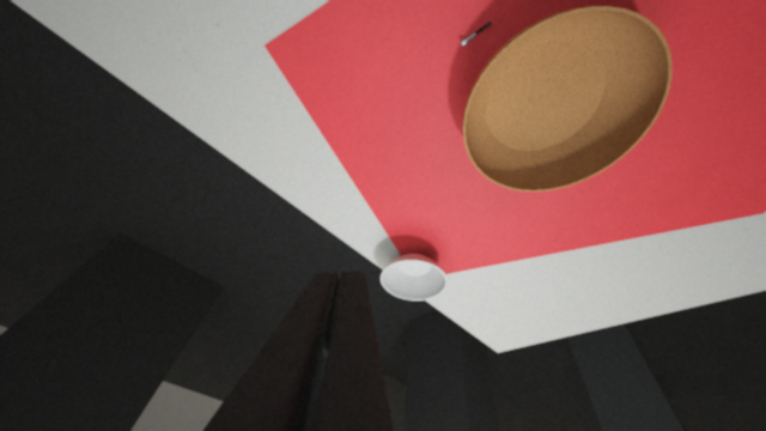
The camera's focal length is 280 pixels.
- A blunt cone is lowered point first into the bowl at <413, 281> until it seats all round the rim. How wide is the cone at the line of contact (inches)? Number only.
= 3.1
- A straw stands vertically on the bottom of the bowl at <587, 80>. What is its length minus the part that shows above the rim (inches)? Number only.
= 1.3
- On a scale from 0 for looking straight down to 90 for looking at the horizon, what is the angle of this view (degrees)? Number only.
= 42
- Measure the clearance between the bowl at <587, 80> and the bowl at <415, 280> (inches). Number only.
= 4.9
